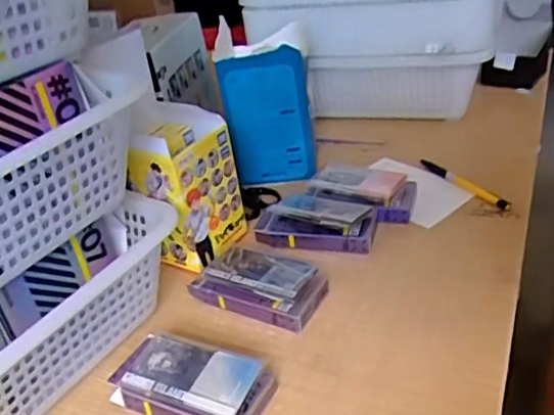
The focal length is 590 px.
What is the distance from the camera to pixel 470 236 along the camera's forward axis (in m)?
0.621

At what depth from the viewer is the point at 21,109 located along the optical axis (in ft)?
1.353

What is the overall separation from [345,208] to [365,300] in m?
0.113

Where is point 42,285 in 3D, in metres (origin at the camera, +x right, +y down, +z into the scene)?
(-0.196, 0.065, 0.490)

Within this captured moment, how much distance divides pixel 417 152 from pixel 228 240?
1.509ft

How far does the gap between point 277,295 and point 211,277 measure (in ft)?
0.244

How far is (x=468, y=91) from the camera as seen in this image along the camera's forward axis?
877mm

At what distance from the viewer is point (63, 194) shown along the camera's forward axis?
437mm

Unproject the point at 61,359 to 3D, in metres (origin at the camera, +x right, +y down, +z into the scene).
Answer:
(-0.172, 0.121, 0.469)

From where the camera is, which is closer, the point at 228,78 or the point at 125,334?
the point at 125,334

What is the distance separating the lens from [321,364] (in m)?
0.493

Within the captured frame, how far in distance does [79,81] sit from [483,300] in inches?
15.83

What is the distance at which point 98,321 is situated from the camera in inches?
19.25

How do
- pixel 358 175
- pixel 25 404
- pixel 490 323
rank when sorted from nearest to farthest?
pixel 25 404, pixel 490 323, pixel 358 175

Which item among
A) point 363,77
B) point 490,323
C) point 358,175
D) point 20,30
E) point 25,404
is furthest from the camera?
point 363,77

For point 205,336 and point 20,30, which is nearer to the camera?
point 20,30

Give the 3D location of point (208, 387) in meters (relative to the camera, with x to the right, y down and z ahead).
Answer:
(-0.052, 0.136, 0.442)

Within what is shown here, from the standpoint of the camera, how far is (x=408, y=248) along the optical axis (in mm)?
611

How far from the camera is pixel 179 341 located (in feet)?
1.592

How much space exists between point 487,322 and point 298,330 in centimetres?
16.5

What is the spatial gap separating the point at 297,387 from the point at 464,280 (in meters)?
0.203

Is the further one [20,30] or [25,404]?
[25,404]

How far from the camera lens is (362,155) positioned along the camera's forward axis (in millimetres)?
836
